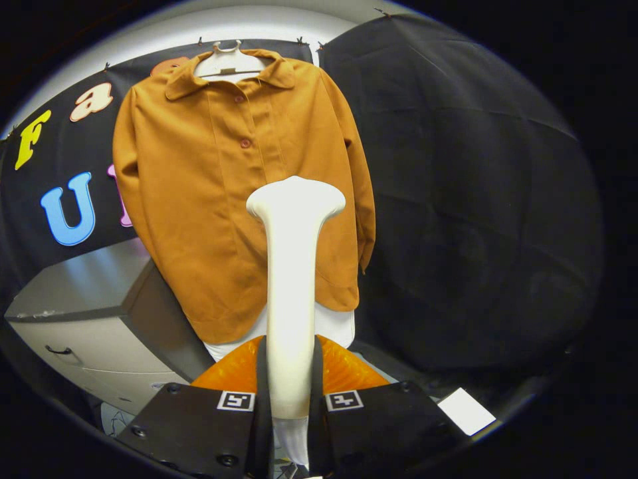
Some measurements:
Q1. Checking: how far is the mustard-brown buttoned shirt at (214, 179) from my camera right now? It may not be in the frame, in which case answer 'null'.
A1. About 30.7 centimetres.

Q2. Point to a white garment steamer, then give the depth in cm. It may not be in the frame, in which case answer 'null'.
A2. (293, 280), 12.7 centimetres

